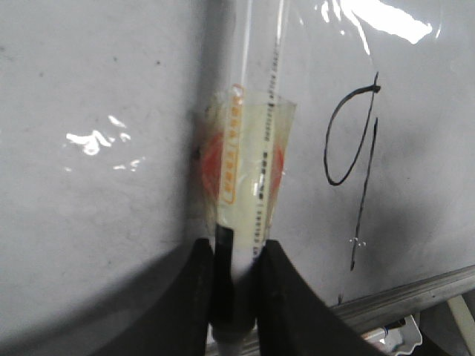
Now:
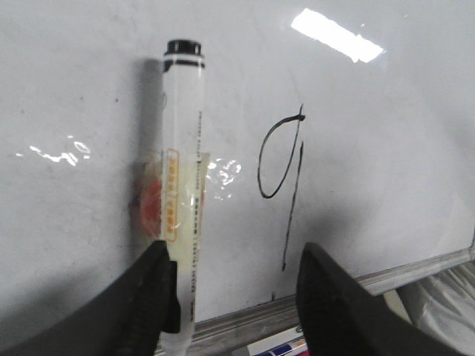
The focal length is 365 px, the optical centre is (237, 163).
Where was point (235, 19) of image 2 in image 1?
out of view
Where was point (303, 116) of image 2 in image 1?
[379, 87]
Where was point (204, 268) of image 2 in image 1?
hidden
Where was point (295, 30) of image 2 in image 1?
out of view
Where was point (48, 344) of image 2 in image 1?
on the gripper
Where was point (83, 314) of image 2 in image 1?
on the gripper
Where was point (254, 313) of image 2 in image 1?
hidden
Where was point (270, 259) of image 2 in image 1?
[337, 256]
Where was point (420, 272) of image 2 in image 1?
out of view
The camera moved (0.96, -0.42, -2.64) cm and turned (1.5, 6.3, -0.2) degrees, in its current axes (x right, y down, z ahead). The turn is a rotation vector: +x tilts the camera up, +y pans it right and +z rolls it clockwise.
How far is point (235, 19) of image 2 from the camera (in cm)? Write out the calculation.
Match in image 1: out of view, so can't triangulate
Depth ~ 16.6 cm
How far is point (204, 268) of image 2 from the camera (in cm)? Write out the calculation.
Match in image 1: hidden, so can't triangulate
Depth ~ 17.4 cm
